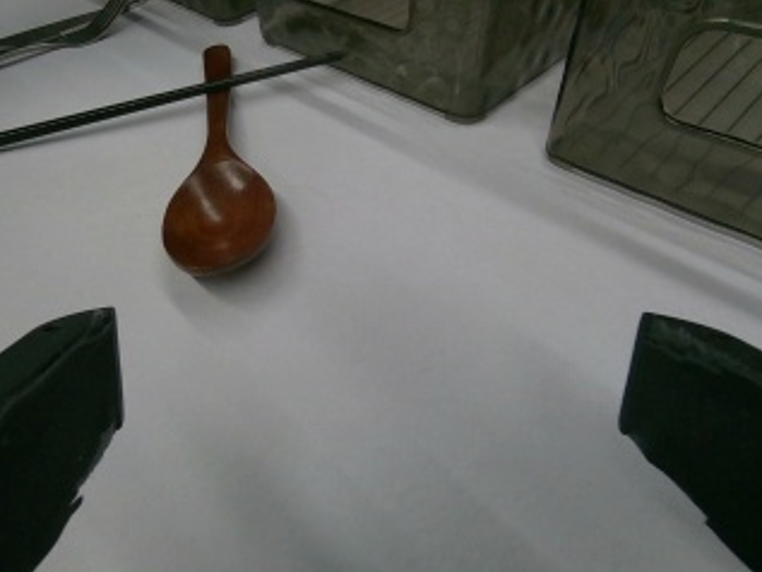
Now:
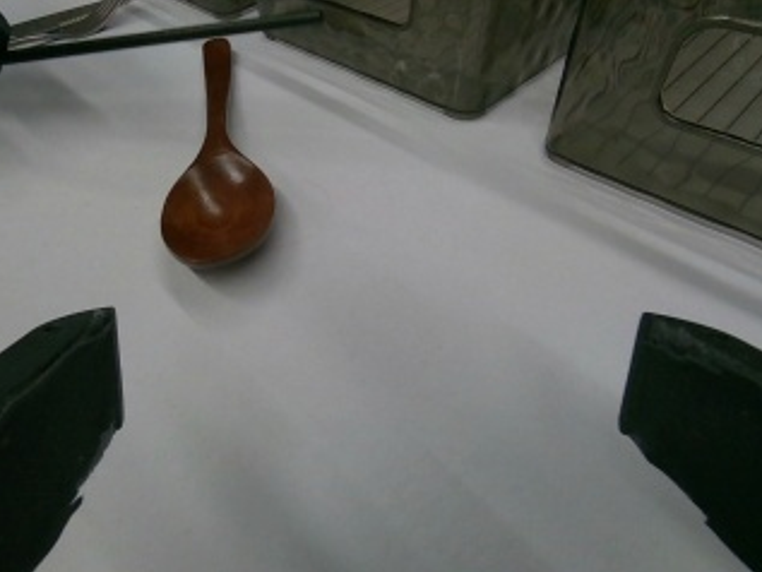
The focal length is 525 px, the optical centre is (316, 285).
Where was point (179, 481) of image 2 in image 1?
[181, 490]
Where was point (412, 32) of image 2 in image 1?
[411, 37]
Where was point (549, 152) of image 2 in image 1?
[550, 155]
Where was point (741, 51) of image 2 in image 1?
[741, 53]
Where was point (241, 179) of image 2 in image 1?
[242, 185]
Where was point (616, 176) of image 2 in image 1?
[618, 179]
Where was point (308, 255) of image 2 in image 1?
[310, 262]
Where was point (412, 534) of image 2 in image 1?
[415, 542]
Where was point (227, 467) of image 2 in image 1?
[229, 475]
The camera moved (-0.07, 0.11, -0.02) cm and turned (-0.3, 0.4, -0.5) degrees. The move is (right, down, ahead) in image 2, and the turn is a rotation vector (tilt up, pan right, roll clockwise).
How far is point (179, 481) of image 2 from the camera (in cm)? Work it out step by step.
Same point in image 1: (181, 490)
Lens distortion: small
Without the rotation = (181, 490) rotated by (0.3, -0.4, 0.5) degrees = (176, 486)
Parallax in y = 486 - 481 = 5 px, too small to triangulate
Depth ~ 13.5 cm
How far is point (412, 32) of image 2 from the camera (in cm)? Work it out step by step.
Same point in image 1: (411, 37)
Lens distortion: small
Without the rotation = (411, 37) rotated by (0.3, -0.4, 0.5) degrees = (410, 35)
Parallax in y = 35 - 32 = 3 px, too small to triangulate
Depth ~ 22.0 cm
